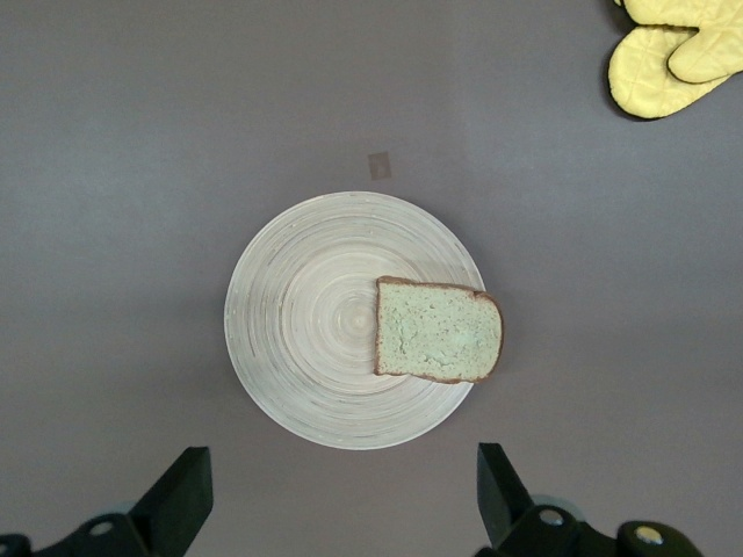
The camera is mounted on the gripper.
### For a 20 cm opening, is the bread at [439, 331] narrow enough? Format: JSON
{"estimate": true}

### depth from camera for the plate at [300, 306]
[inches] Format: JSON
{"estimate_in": 21.3}

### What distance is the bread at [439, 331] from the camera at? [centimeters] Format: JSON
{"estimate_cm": 50.2}

